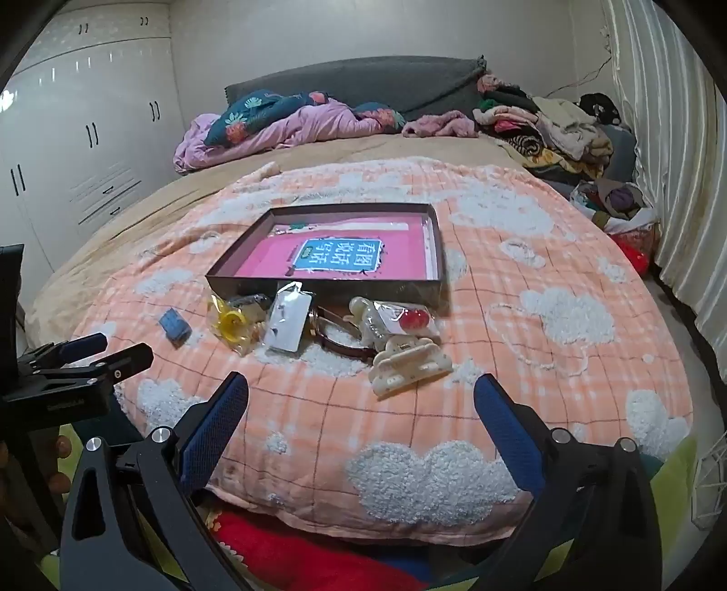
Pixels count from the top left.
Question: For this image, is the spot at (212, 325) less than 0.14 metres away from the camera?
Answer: No.

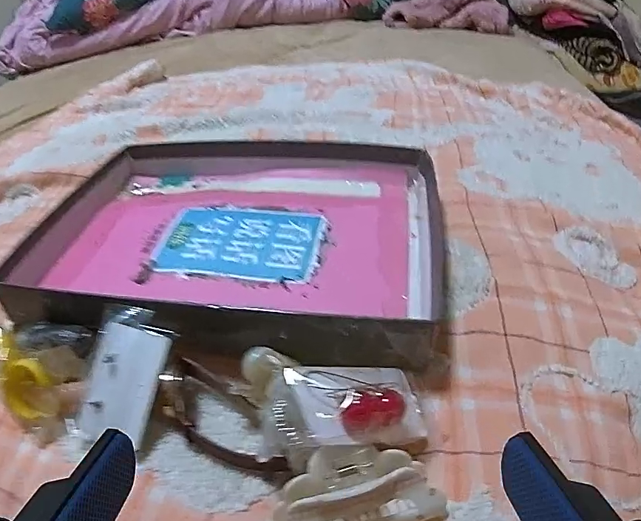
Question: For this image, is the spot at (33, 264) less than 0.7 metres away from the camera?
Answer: Yes.

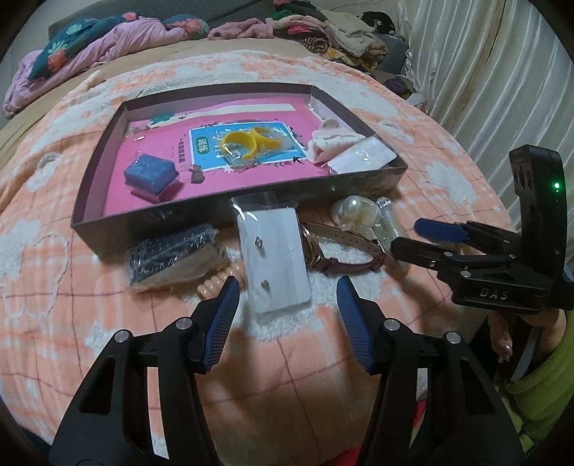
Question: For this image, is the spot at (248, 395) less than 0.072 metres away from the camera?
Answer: No.

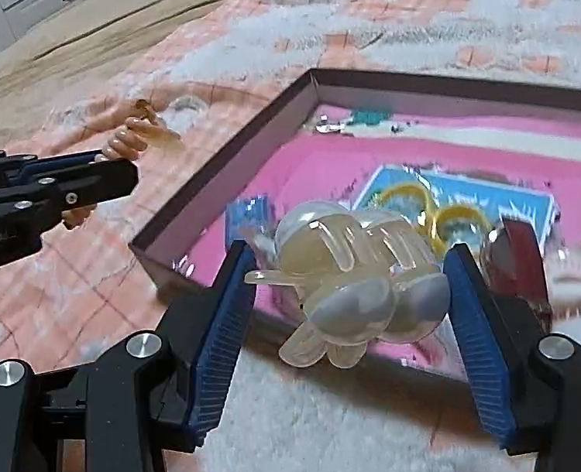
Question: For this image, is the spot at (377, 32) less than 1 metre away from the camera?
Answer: Yes.

